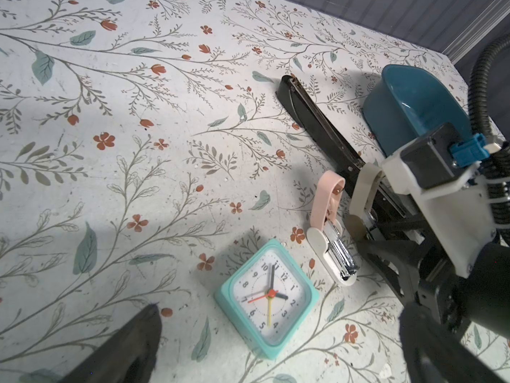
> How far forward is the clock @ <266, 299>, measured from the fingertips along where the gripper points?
6.7 cm.
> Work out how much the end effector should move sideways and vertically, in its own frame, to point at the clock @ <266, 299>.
Left: 0.9 cm, down: 7.4 cm.
